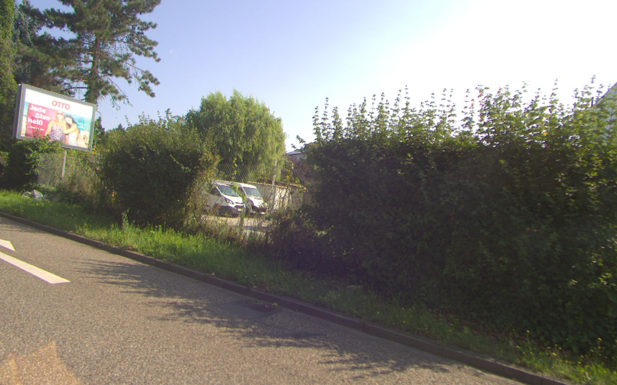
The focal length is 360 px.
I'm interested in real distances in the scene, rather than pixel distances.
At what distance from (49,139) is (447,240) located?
1901cm

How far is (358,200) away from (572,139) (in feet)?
10.2

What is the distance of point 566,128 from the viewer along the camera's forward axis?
464 cm

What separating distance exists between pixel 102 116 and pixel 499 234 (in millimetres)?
29432

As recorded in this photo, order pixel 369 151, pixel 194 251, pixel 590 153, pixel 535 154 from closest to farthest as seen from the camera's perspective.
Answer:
pixel 590 153
pixel 535 154
pixel 369 151
pixel 194 251

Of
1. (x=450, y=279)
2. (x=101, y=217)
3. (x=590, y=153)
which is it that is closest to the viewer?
(x=590, y=153)

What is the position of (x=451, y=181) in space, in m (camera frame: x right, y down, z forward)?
(2.07, -0.15, 5.24)

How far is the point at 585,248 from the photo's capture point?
4.40 m

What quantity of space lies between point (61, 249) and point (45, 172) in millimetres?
12180

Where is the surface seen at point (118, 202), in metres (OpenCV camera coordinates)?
(-6.27, 0.31, 12.13)

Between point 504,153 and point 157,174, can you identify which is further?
point 157,174

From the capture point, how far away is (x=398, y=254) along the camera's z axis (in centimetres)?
584

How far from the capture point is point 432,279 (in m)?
5.64

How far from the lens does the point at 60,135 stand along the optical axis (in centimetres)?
2118

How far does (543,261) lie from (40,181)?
19.7 metres

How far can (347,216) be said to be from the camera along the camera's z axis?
6634 millimetres

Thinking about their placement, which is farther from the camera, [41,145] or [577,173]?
[41,145]

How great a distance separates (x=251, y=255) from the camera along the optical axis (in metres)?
7.60

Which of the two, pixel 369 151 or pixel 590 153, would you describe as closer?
pixel 590 153

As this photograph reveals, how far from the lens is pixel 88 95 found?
26438 millimetres

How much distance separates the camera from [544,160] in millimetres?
4832

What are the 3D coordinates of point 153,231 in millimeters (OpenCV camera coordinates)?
(-3898, 941, 9210)

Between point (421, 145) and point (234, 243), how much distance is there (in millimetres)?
4826
